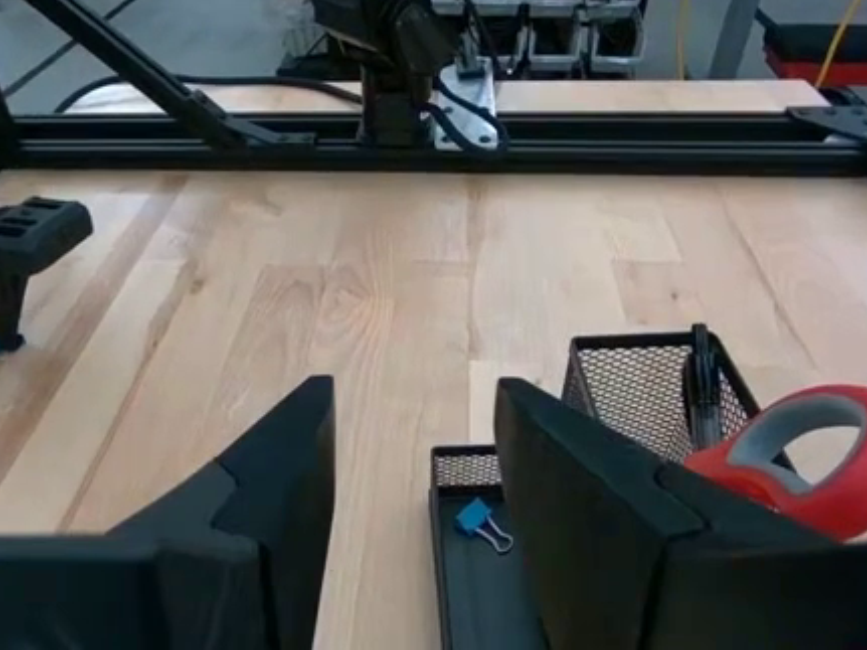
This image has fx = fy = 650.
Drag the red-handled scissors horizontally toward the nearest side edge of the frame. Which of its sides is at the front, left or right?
right
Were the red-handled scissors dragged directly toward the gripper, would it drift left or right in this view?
left
